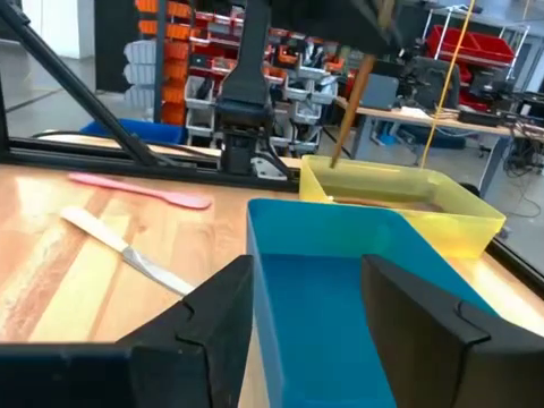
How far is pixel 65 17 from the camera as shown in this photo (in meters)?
3.773

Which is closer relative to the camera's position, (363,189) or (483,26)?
(363,189)

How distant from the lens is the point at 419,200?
0.628 m

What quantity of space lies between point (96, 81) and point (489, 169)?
3437mm

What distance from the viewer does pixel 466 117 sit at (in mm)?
2406

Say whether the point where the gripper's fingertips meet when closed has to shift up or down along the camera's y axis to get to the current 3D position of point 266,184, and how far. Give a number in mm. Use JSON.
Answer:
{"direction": "up", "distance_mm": 51}

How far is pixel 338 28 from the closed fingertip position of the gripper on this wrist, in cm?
18.5

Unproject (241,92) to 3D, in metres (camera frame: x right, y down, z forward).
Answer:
(-0.044, -0.162, 0.534)

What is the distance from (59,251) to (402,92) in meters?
2.705

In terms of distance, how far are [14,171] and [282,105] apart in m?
1.797

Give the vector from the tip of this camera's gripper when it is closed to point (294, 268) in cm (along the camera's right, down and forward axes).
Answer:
(1.5, 5.2, 30.2)

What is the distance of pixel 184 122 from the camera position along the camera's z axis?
244.4 centimetres

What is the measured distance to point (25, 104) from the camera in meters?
3.138

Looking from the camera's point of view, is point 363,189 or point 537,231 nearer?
point 363,189

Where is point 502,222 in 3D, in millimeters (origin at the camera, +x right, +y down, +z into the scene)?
(296, 24, 469)

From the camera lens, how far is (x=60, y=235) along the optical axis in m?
0.394

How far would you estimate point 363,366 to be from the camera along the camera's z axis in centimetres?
29.9

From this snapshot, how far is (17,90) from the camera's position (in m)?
3.487

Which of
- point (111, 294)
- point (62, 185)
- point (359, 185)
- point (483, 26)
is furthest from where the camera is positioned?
point (483, 26)

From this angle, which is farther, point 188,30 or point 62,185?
point 188,30

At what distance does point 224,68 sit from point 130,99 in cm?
71.0

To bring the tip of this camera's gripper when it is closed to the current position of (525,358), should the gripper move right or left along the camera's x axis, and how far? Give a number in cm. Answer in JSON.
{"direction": "right", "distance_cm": 2.2}

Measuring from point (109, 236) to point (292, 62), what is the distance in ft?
6.045

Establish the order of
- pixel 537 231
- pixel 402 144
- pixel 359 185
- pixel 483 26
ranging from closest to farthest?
pixel 359 185 → pixel 537 231 → pixel 402 144 → pixel 483 26

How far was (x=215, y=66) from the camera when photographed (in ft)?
7.307

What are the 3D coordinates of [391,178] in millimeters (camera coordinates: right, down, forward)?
(199, -43, 614)
